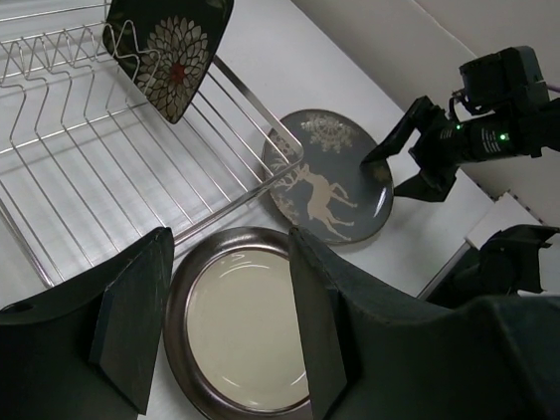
**After mirroring the image top-to-bottom, is the rack near (79,164) on the right or left side?
[a] right
[b] left**
[b]

**Which side border of the image, right or left, has less space between it and the rack near (79,164)?
[a] right
[b] left**
[b]

